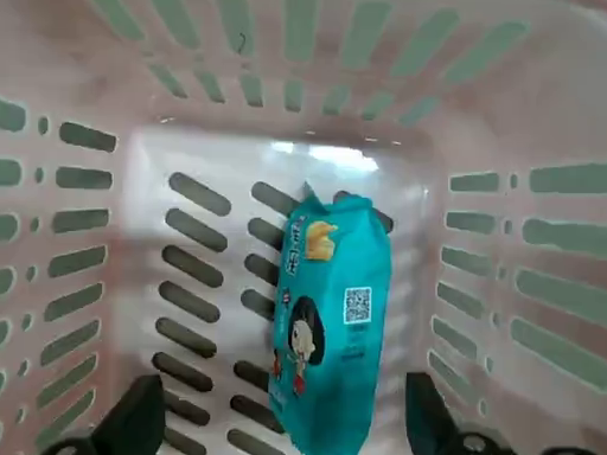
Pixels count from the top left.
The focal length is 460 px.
Prompt: What is the depth value of the teal packet at pixel 330,325?
Options: 36.4 cm | 18.5 cm
Response: 18.5 cm

Prompt: What is the depth value of the pink basket at pixel 550,88?
Options: 6.4 cm | 12.3 cm
Response: 12.3 cm

Prompt: What is the depth value of the spot at 466,300?
Options: 35.4 cm | 18.8 cm
Response: 18.8 cm

